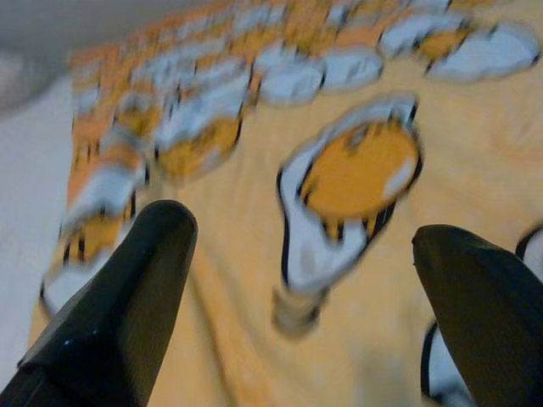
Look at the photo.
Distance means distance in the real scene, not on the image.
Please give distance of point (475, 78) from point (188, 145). 14.2in.
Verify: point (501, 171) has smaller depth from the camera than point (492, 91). Yes.
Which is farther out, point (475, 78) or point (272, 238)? Point (475, 78).
